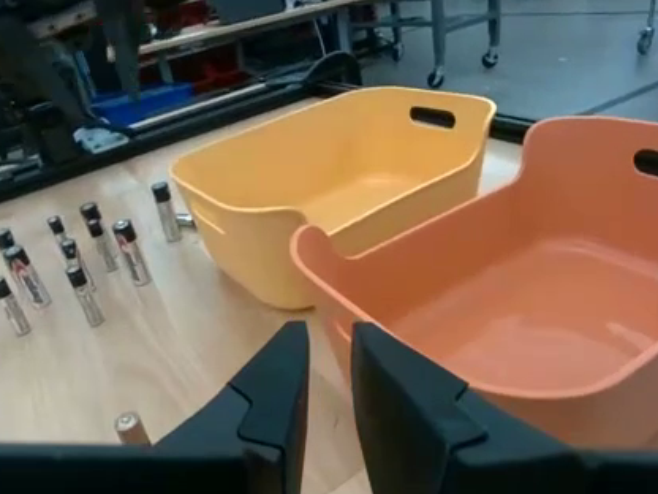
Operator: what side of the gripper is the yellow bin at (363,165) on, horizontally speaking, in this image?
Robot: right
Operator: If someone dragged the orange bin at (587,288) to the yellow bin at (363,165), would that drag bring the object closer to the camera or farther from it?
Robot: farther
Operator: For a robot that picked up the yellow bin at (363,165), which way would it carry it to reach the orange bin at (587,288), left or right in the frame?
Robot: right
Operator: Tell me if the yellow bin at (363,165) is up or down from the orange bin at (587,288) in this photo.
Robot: up
